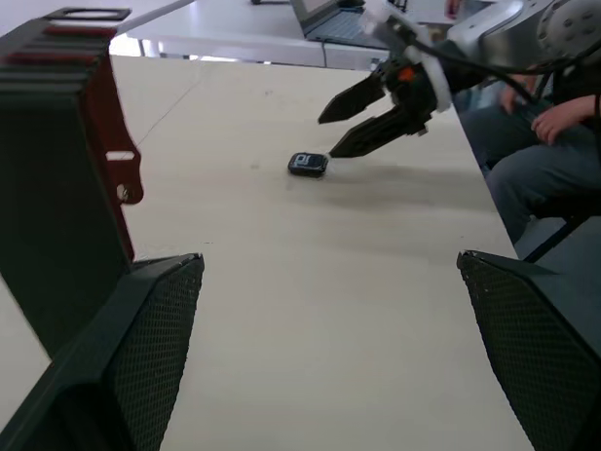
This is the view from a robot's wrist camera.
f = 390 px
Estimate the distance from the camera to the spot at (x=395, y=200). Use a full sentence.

The camera's distance to the spot at (x=395, y=200) comes out to 374 mm.

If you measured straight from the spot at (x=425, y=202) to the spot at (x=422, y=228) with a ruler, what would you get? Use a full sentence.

The spot at (x=425, y=202) and the spot at (x=422, y=228) are 41 mm apart.

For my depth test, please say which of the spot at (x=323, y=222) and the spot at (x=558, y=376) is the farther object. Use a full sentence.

Of the spot at (x=323, y=222) and the spot at (x=558, y=376), the more remote from the camera is the spot at (x=323, y=222).

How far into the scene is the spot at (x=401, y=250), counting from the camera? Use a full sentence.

The image puts the spot at (x=401, y=250) at a depth of 320 mm.

